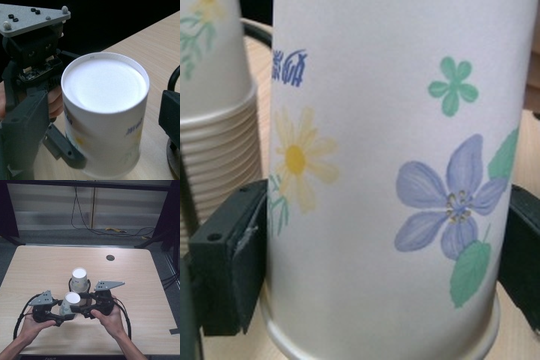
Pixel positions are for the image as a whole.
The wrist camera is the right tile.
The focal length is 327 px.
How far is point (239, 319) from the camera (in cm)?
6.8
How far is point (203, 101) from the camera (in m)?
0.122
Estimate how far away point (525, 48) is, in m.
0.055
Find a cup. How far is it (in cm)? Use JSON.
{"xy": [387, 186], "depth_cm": 5.3}
